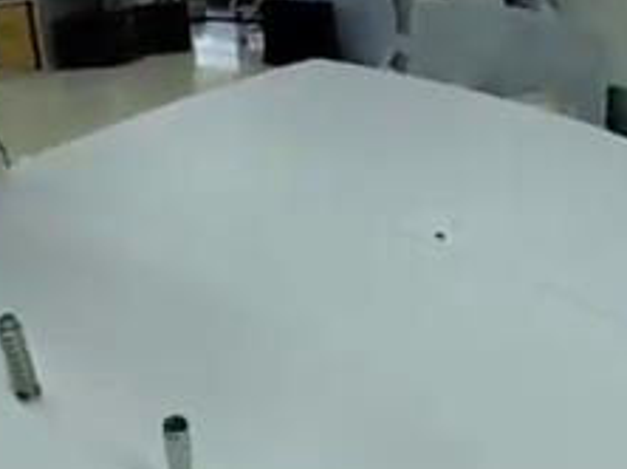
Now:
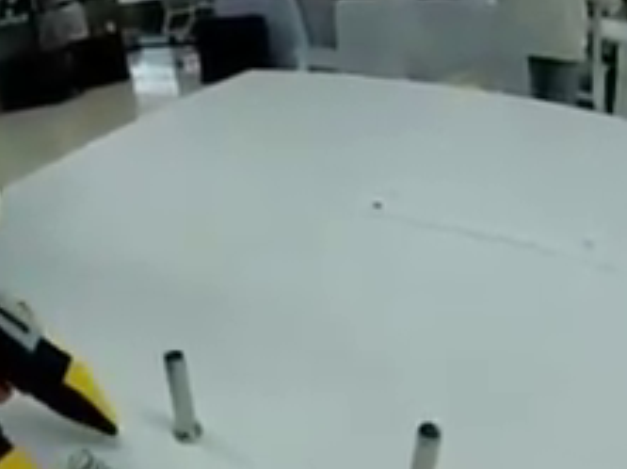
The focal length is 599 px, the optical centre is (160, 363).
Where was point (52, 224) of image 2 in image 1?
[74, 208]
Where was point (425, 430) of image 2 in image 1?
out of view
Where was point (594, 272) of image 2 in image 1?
out of view
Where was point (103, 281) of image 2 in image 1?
[117, 287]
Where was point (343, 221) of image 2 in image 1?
[397, 251]
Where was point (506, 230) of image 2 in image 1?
[577, 287]
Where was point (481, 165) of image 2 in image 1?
[553, 203]
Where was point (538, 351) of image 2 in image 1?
[597, 450]
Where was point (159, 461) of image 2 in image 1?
out of view
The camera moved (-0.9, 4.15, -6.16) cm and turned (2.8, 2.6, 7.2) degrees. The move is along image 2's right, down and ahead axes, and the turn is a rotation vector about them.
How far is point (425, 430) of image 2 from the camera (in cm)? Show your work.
In image 1: out of view, so can't triangulate
Estimated depth ≈ 25.0 cm
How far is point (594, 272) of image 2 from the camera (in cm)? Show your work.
In image 1: out of view, so can't triangulate
Estimated depth ≈ 41.2 cm
